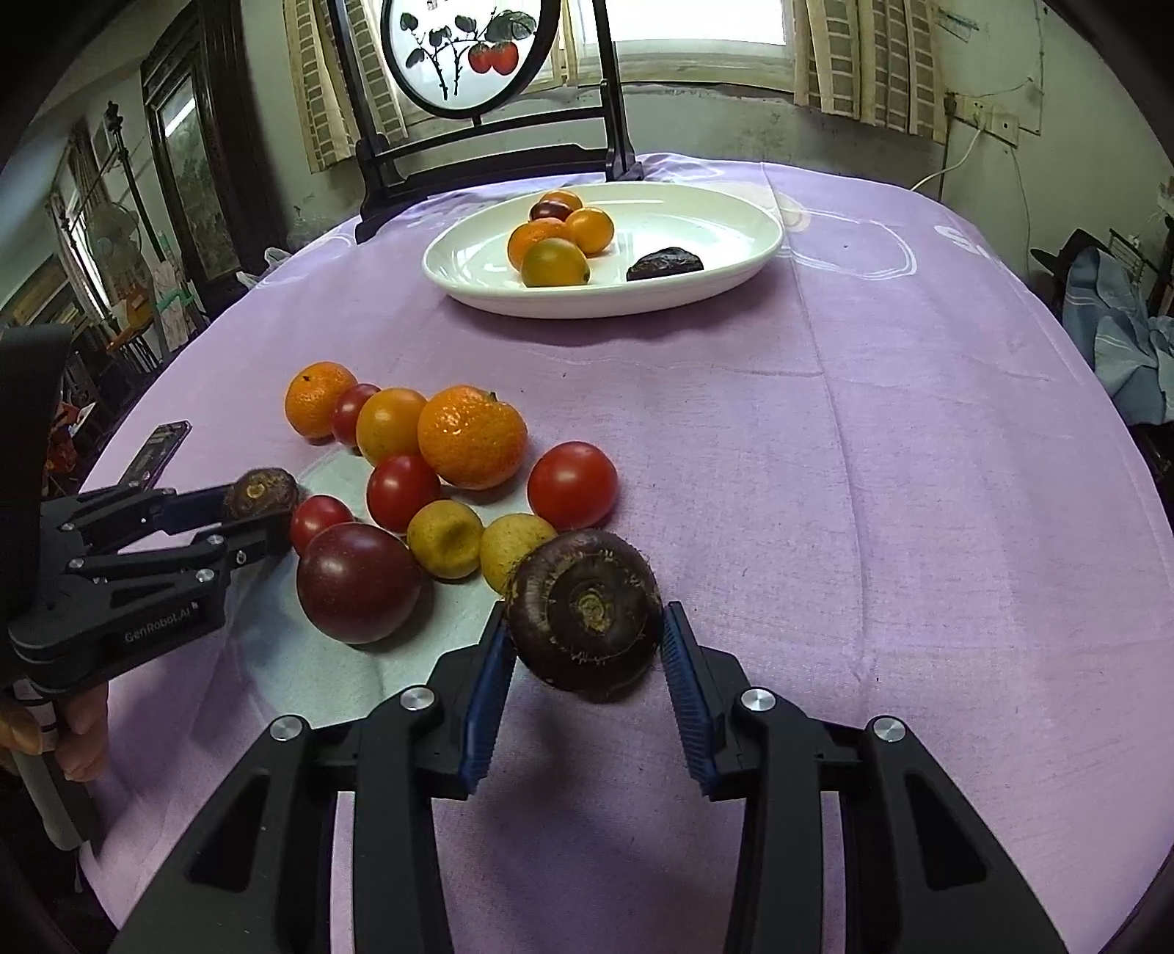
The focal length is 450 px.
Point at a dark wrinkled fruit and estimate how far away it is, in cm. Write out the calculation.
Pixel: (585, 607)
Edges: (558, 536), (613, 694)
Apparent size = √((613 − 558)² + (694 − 536)²) = 167 px
Physical size ≈ 4.3 cm
Distance = focal length × physical size / apparent size = 450 × 4.3 / 167 = 11.6 cm
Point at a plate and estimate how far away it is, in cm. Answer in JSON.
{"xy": [735, 236], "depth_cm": 28.3}
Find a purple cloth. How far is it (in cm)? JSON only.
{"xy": [886, 492], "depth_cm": 14.9}
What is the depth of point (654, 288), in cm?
19.9
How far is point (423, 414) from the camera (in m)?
0.163
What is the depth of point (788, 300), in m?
0.238
